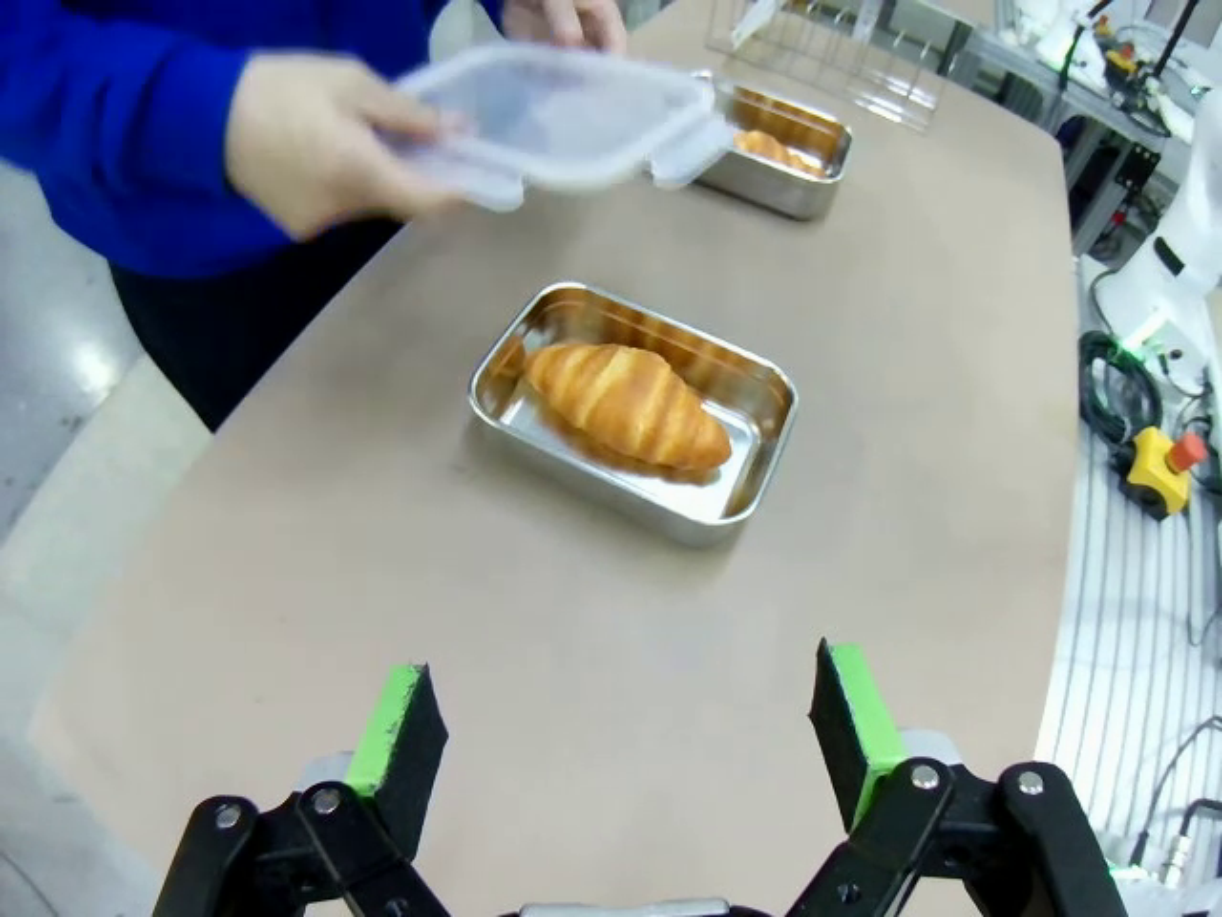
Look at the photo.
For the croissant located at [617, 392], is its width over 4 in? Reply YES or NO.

NO

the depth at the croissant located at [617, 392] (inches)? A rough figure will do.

~17 in

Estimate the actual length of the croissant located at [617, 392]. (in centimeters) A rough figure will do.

~14 cm

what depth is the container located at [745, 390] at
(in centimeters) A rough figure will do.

~45 cm

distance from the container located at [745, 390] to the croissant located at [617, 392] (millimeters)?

~88 mm

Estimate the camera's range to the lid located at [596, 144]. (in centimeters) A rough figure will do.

~33 cm

